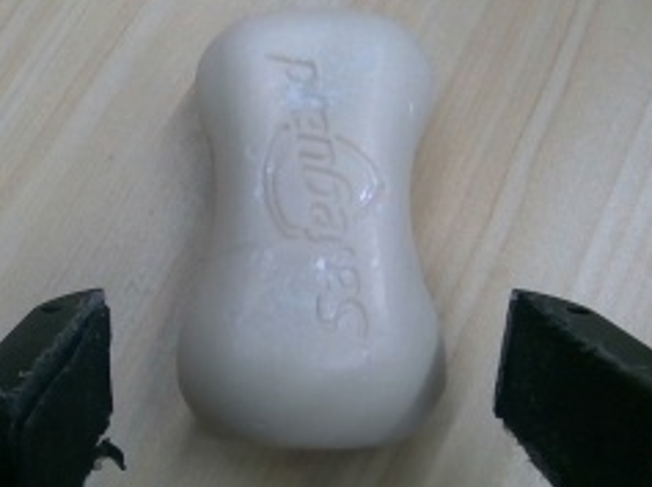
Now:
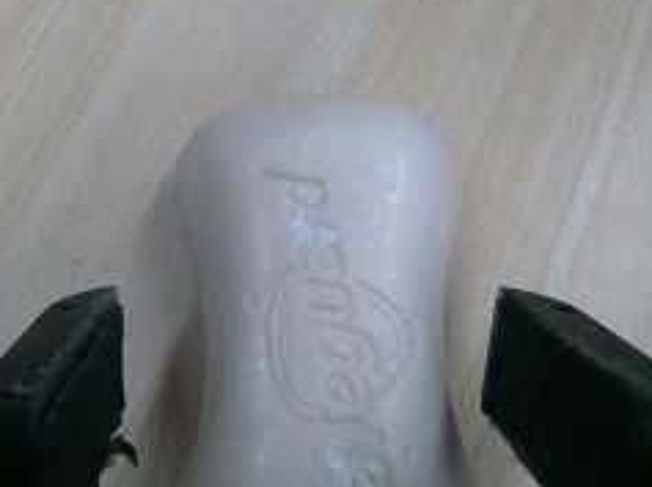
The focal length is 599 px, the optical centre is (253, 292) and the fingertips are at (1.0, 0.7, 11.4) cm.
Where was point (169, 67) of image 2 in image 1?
[195, 4]
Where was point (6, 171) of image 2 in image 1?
[56, 84]
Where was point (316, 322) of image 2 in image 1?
[303, 166]
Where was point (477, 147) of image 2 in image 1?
[452, 72]
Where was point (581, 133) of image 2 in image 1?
[542, 63]
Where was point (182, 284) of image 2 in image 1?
[198, 174]
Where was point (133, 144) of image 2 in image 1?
[162, 64]
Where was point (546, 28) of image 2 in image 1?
out of view
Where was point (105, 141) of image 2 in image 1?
[139, 61]
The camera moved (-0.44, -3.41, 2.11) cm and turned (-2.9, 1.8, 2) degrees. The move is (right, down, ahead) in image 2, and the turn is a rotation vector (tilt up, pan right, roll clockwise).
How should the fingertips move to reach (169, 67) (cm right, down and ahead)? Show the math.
Same point in image 1: (195, 4)
Lens distortion: small
Corrected for the turn = (195, 4) rotated by (2.9, -1.8, -2) degrees = (163, -33)
Shift in y = -33 - 67 = -100 px
Pixels from centre = -33 - 292 = -325 px
Depth = (focal length · move down - pixels from centre · move ahead) / shift = (599 · (-3.41) - (-325) · 2.11) / (-100) = (-2042.59 - (-685.75)) / (-100) = -1356.84 / (-100) = 13.6 cm
Right of the camera = (x - centre x) · depth / focal length = (169 - 253) · 13.6 / 599 = -1.9 cm
Down from the camera = (y - centre y) · depth / focal length = (67 - 292) · 13.6 / 599 = -5.1 cm
Offset = (right, down, depth) - fingertips = (-1.9, -5.1, 13.6) - (1.0, 0.7, 11.4) = (-2.9, -5.8, 2.2) cm
Would closing now pinch that exact spot? no
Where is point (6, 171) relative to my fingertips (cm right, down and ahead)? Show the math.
Same point in image 1: (56, 84)
Lens distortion: small
Corrected for the turn = (56, 84) rotated by (2.9, -1.8, -2) degrees = (23, 54)
Shift in y = 54 - 171 = -117 px
Pixels from centre = 54 - 292 = -238 px
Depth = (focal length · move down - pixels from centre · move ahead) / shift = (599 · (-3.41) - (-238) · 2.11) / (-117) = (-2042.59 - (-502.18)) / (-117) = -1540.41 / (-117) = 13.2 cm
Right of the camera = (x - centre x) · depth / focal length = (6 - 253) · 13.2 / 599 = -5.4 cm
Down from the camera = (y - centre y) · depth / focal length = (171 - 292) · 13.2 / 599 = -2.7 cm
Offset = (right, down, depth) - fingertips = (-5.4, -2.7, 13.2) - (1.0, 0.7, 11.4) = (-6.4, -3.4, 1.8) cm
Would closing now pinch that exact spot? no
